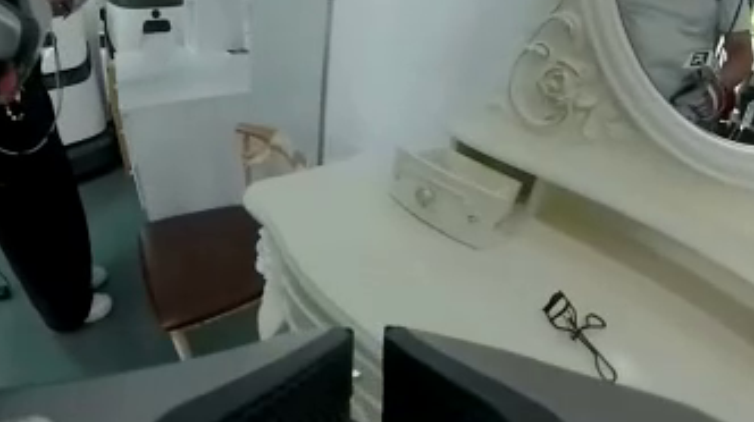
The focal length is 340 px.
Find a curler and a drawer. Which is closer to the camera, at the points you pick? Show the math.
Curler: pixel (577, 330), depth: about 32.8 cm
Drawer: pixel (457, 189), depth: about 44.8 cm
Depths: 32.8 < 44.8
Answer: curler
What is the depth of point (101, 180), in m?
1.82
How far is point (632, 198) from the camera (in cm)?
41.5
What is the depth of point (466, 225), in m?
0.44
